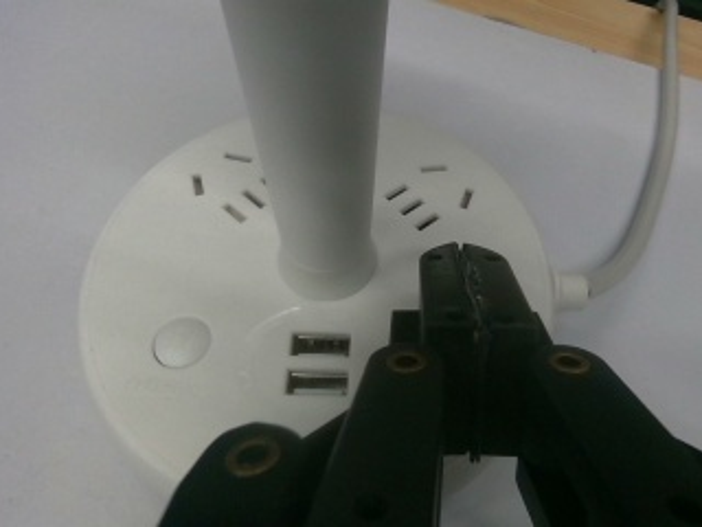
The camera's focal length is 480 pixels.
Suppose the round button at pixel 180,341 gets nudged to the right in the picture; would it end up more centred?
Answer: yes
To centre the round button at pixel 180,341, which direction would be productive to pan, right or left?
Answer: left
